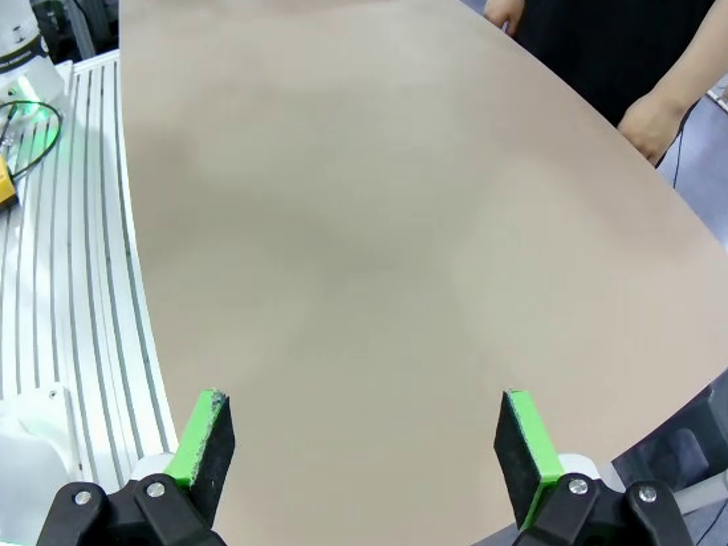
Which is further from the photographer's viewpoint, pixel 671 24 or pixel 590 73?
pixel 590 73

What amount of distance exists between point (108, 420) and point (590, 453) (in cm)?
47.8

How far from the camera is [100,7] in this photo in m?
1.672

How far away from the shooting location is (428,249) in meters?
0.431

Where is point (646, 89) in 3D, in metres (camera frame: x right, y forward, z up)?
(0.448, 0.630, 0.291)

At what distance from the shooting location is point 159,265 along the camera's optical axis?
0.408 metres

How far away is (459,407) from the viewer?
0.347 metres

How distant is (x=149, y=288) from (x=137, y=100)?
0.314 meters

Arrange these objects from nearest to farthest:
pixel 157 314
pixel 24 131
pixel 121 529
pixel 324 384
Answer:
1. pixel 121 529
2. pixel 324 384
3. pixel 157 314
4. pixel 24 131

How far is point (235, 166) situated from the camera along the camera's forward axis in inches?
19.12

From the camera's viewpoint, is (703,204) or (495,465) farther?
(703,204)

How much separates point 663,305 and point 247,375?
39.0 centimetres

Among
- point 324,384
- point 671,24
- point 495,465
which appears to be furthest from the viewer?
point 671,24

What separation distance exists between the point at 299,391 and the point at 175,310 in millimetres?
128

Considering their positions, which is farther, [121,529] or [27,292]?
[27,292]

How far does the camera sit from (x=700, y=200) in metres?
1.855

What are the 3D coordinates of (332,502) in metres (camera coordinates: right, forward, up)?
(-0.021, 0.302, -0.157)

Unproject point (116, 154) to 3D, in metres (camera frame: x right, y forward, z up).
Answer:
(-0.411, 0.709, 0.200)

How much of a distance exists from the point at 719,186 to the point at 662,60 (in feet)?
6.291

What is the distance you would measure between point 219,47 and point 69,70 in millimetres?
520

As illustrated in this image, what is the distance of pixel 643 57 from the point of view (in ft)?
1.978

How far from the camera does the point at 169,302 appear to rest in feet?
1.267

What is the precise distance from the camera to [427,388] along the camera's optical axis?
354 mm
